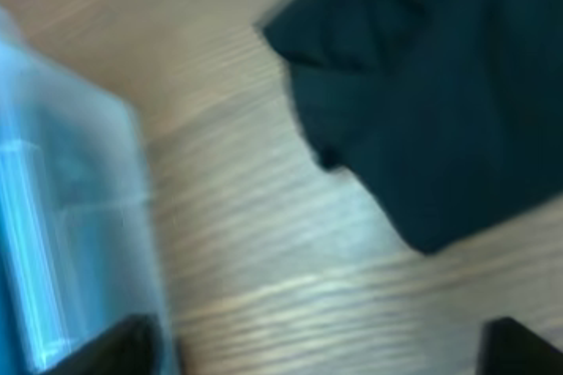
**Question:** From the fingertips, how far forward (along the gripper axis) is the black garment near (492,77)?
A. 12cm B. 21cm
**Answer:** B

**Question:** In order to align with the black garment near (492,77), should the arm translate left or right?
A. right B. left
**Answer:** A

